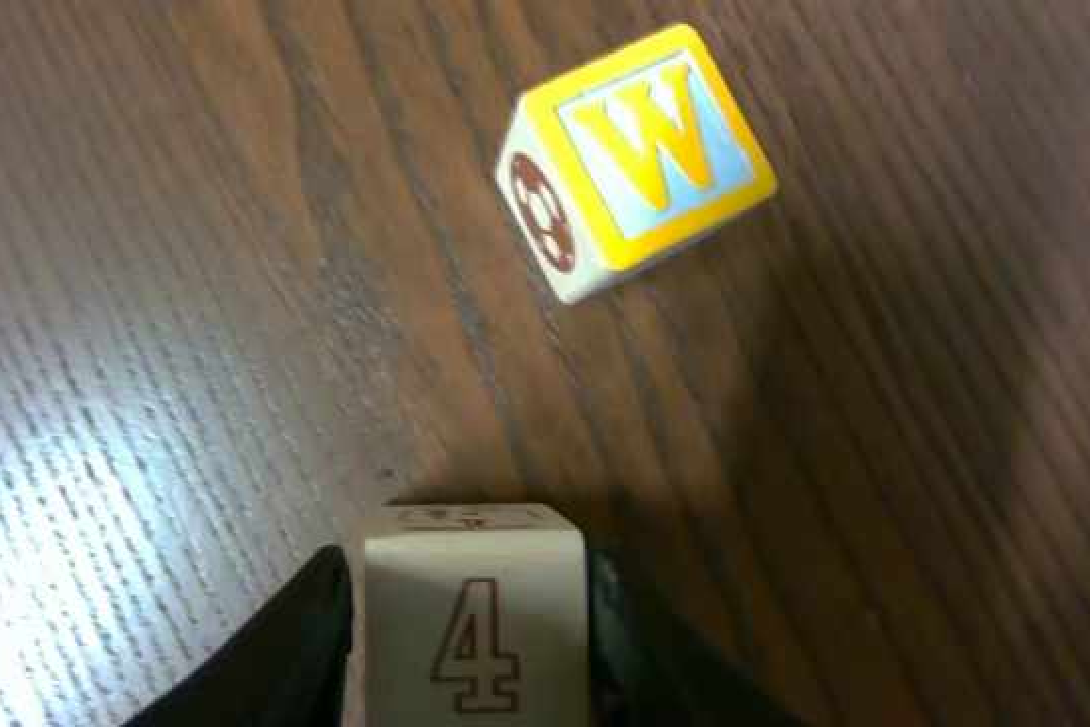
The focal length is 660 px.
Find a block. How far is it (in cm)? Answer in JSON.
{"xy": [634, 168], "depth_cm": 9.4}
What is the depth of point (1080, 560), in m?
0.126
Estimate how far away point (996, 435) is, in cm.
12.7
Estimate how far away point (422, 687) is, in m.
0.084
